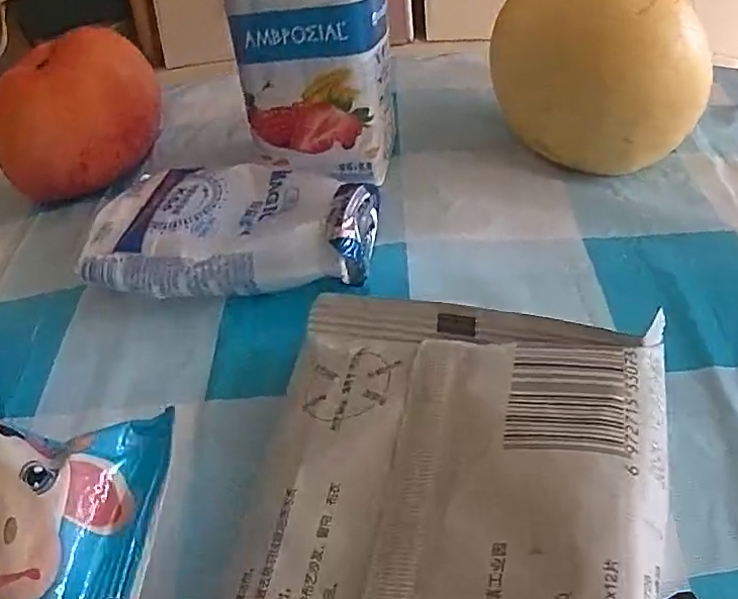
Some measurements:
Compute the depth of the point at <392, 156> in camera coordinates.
approximately 0.236 m
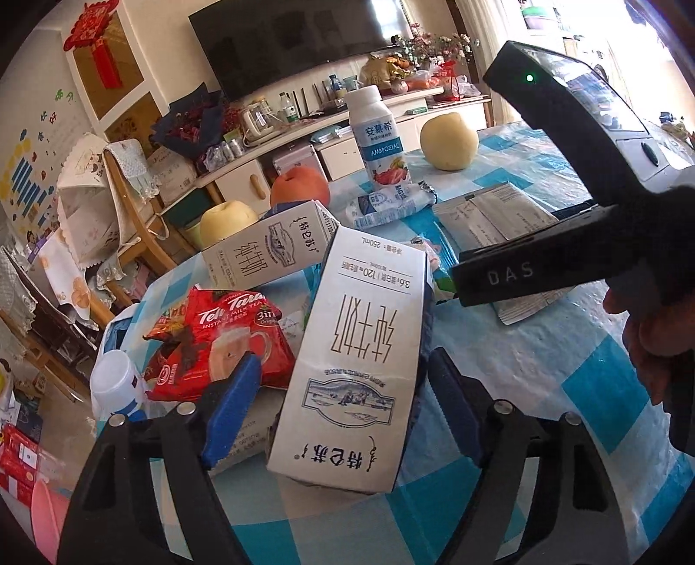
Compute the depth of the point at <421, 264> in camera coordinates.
approximately 0.138 m
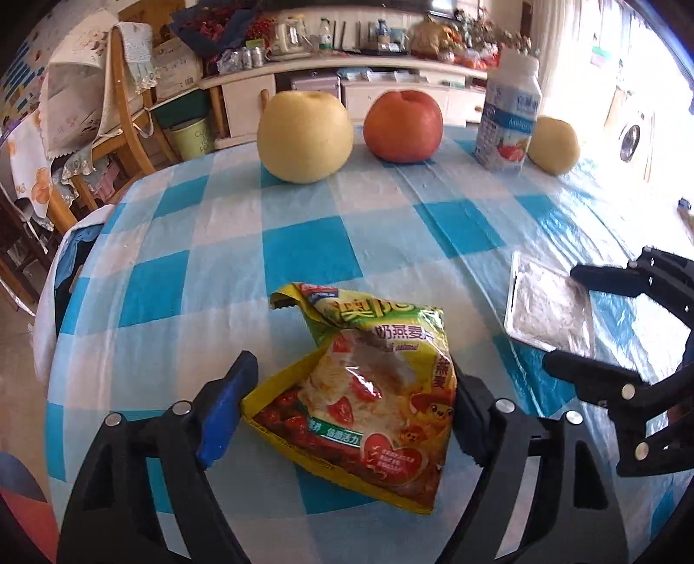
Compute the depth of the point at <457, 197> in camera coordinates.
approximately 0.198 m
